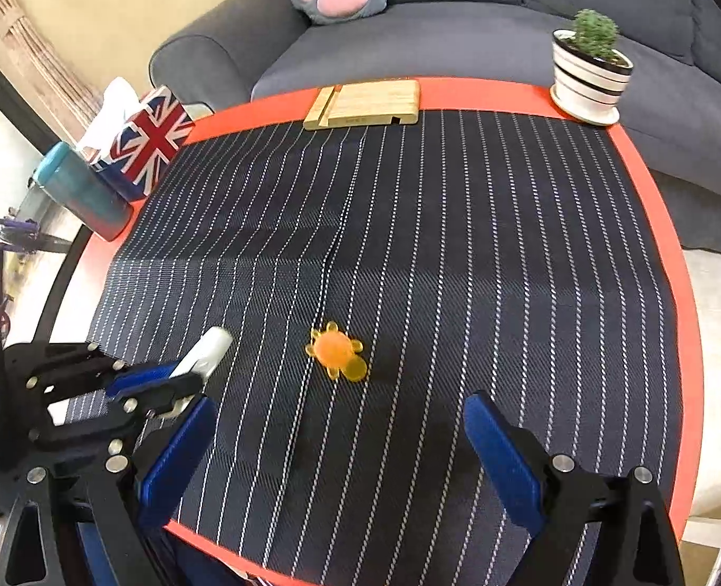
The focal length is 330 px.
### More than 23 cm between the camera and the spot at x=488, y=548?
no

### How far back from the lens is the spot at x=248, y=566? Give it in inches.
6.0

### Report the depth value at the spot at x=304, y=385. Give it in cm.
20.8

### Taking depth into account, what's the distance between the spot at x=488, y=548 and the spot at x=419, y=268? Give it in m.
0.192

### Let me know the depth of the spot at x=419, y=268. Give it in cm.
22.6

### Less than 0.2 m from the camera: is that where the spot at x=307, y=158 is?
no

